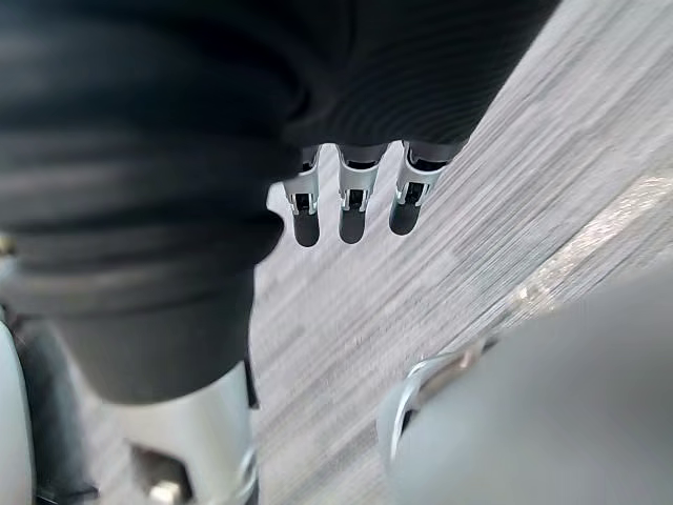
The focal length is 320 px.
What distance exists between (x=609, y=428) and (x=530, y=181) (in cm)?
49.1

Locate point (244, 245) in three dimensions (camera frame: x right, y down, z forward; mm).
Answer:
(-16, -4, 60)

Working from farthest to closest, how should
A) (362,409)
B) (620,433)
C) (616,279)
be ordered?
(362,409), (616,279), (620,433)

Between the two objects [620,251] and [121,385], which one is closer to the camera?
[121,385]

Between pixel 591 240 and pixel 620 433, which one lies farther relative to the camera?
pixel 591 240

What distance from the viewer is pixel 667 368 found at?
0.15 metres

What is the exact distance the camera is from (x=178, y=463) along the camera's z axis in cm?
6.8

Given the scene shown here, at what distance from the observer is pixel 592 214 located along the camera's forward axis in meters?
0.48

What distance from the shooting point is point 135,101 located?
0.04m

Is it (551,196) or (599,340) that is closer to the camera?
(599,340)

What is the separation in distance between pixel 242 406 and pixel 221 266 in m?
0.04

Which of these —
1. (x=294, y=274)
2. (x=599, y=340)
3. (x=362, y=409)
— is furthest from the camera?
(x=294, y=274)

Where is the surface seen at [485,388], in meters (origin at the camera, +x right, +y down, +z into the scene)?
(0.092, 0.071, 0.185)

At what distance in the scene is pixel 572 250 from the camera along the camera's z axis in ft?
1.59

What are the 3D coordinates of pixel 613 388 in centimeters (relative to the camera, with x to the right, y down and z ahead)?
(14.0, 6.0, 15.4)

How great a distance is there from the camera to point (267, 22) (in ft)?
0.14

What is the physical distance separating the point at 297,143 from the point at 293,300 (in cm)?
66.2

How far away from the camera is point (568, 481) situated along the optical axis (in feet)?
0.45

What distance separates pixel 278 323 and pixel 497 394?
58.5cm

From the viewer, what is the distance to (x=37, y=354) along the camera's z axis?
39.76 inches

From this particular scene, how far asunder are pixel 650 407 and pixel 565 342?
0.187 ft

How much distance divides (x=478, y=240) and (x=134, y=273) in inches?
22.83

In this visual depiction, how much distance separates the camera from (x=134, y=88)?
0.04 metres
